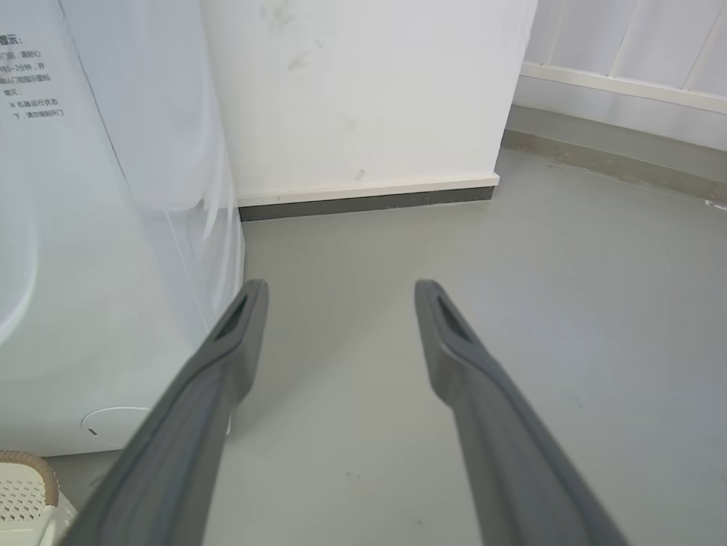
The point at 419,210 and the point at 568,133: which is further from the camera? the point at 568,133
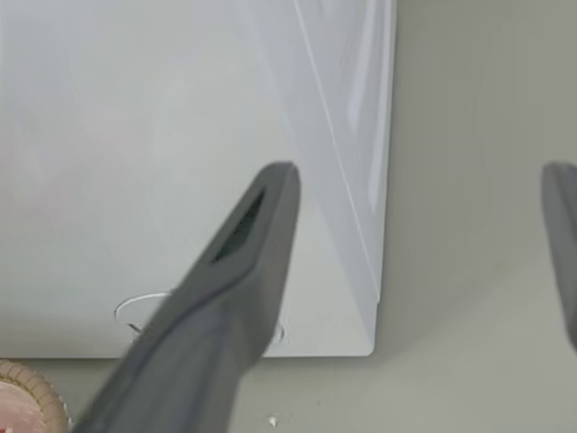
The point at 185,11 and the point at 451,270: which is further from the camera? the point at 451,270
